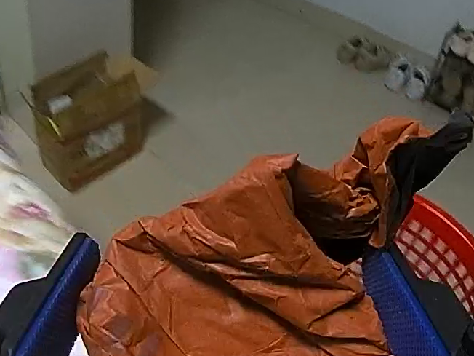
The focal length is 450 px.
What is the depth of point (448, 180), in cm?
131.8
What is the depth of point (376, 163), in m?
0.097
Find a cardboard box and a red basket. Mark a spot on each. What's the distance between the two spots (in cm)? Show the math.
Cardboard box: at (89, 109), depth ≈ 106.0 cm
Red basket: at (440, 250), depth ≈ 29.1 cm
Offset in the image plane ≈ 51.0 cm
Depth offset = 106.0 − 29.1 = 76.9 cm
Straight-line distance = √(offset in the image plane² + depth offset²) = √(51.0² + 76.9²) = 92.3 cm
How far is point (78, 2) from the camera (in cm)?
105.2
